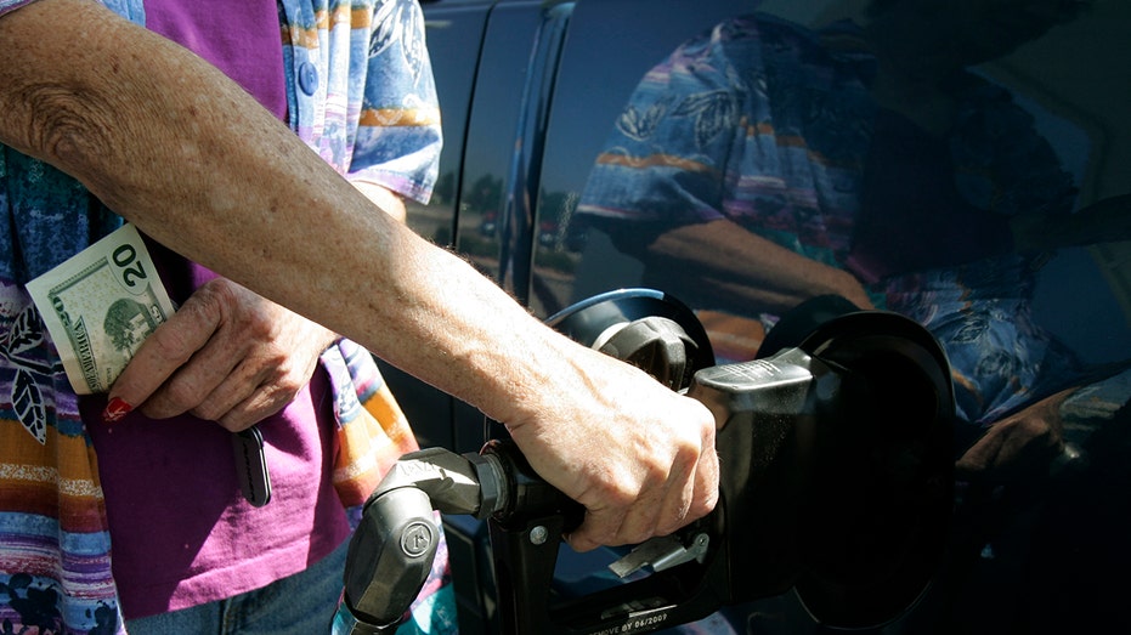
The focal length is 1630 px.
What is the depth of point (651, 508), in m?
0.774
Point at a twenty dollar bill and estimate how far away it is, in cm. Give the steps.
Pixel: (101, 307)
Edge pixels: (73, 387), (131, 225)
Size in the image = sqrt((131 - 73)**2 + (387 - 225)**2) = 172 px
Physical size ~ 8.2 cm
Distance from the camera = focal length * physical size / size in the image = 1630 * 8.2 / 172 = 77.7 cm
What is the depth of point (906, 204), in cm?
82.8
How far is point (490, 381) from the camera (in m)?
0.724
